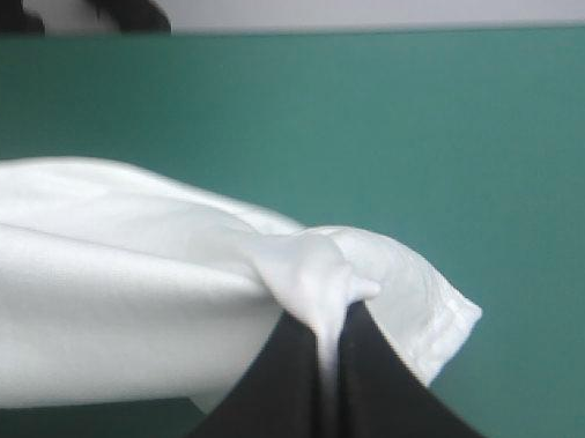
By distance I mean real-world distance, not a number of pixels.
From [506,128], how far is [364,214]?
12.0cm

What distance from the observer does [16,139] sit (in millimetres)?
396

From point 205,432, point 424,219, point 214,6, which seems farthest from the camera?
point 214,6

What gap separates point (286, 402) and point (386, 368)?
0.69 inches

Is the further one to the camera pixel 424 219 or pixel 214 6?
pixel 214 6

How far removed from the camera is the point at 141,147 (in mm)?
392

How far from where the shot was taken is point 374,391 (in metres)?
0.082

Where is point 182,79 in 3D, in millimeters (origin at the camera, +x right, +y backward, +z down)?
(-80, -412, -101)

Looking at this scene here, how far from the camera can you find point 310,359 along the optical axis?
92mm

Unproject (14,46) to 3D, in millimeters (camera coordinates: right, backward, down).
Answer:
(-205, -427, -128)

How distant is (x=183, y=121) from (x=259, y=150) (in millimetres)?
59

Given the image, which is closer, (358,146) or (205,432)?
(205,432)

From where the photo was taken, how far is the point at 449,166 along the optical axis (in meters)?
0.381

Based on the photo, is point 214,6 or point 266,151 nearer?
point 266,151

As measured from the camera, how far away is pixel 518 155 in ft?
1.255

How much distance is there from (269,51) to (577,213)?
241 millimetres

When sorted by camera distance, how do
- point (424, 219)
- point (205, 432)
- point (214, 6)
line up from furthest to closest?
1. point (214, 6)
2. point (424, 219)
3. point (205, 432)

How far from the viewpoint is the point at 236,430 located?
0.074 metres

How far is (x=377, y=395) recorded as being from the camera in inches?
3.19

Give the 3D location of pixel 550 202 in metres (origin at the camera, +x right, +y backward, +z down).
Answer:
(0.169, -0.369, -0.011)

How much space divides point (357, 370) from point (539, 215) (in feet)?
1.038

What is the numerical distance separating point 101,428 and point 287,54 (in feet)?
0.893

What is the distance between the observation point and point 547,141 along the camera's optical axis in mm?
386
